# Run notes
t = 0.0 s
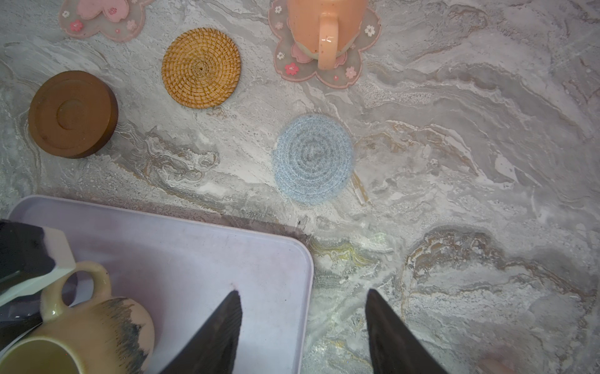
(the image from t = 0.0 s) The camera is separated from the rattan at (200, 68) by 28 centimetres.
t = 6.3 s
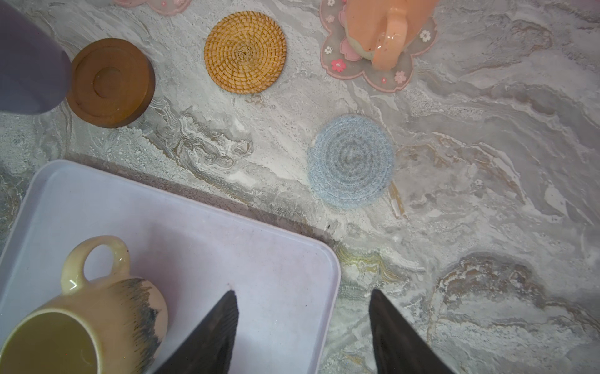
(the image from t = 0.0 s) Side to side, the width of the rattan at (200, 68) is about 11 centimetres.
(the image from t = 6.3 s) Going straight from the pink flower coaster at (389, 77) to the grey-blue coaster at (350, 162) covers 12 centimetres.
